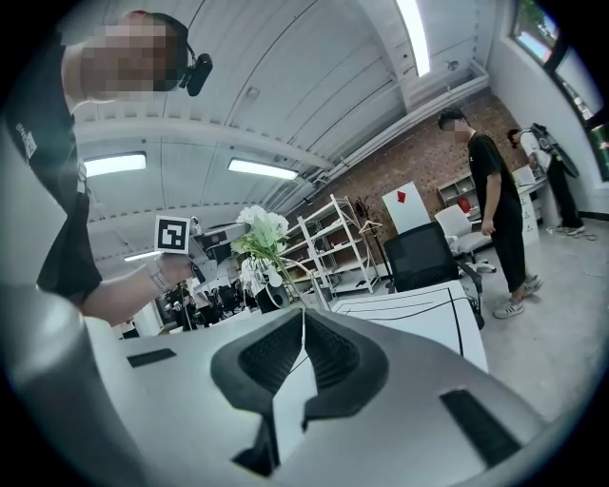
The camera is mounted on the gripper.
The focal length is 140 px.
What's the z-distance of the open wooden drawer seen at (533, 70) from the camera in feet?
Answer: I can't answer that: there isn't an open wooden drawer in the photo.
Find the raised flowers. Give the pixel, then the depth in feet.
Answer: (262, 233), 1.0 ft
What's the distance between pixel (232, 166) and pixel (379, 125) in feet?
Answer: 9.0 ft
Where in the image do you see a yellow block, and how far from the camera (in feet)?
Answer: I can't answer that: there isn't a yellow block in the photo.
